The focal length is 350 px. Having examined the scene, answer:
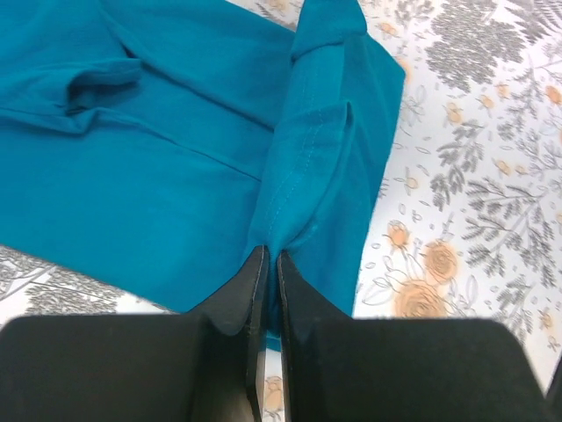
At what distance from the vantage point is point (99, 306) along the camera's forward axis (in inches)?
7.60

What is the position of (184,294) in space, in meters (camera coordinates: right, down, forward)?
(-0.053, 0.047, 0.205)

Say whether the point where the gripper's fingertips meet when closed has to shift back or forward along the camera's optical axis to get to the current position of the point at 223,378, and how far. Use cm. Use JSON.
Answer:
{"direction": "back", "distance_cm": 9.6}

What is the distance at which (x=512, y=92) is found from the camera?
339 millimetres

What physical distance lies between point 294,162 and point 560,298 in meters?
0.262

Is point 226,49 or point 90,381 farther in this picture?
point 226,49

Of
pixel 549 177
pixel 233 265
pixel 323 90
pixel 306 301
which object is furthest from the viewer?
pixel 549 177

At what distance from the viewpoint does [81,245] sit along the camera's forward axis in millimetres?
198

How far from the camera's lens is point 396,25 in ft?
1.075

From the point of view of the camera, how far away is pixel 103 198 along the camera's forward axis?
0.680ft

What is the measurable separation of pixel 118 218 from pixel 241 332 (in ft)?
0.525

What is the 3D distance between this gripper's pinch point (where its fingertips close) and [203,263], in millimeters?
77

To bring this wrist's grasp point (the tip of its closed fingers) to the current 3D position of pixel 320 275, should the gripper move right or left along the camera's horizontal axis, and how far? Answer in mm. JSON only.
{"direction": "right", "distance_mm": 28}

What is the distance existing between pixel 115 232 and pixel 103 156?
0.050 meters

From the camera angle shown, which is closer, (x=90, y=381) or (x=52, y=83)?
(x=90, y=381)

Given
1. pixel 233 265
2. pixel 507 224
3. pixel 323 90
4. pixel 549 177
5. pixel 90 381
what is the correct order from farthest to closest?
pixel 549 177 → pixel 507 224 → pixel 233 265 → pixel 323 90 → pixel 90 381

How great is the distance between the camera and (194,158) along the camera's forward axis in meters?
0.230

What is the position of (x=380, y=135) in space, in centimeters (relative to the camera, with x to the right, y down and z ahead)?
(7.8, -5.7, 25.1)

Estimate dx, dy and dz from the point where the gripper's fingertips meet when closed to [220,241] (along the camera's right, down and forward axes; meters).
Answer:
(-0.032, -0.001, 0.069)

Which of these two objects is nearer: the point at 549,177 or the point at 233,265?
the point at 233,265

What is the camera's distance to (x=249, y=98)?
0.255 meters

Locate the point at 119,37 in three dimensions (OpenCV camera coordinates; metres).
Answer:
(-0.106, -0.121, 0.234)

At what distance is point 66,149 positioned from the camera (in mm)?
210

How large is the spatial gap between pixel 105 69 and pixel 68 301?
140 mm

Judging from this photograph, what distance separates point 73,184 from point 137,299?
0.080m

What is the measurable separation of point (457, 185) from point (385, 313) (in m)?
0.129

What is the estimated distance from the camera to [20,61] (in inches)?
8.68
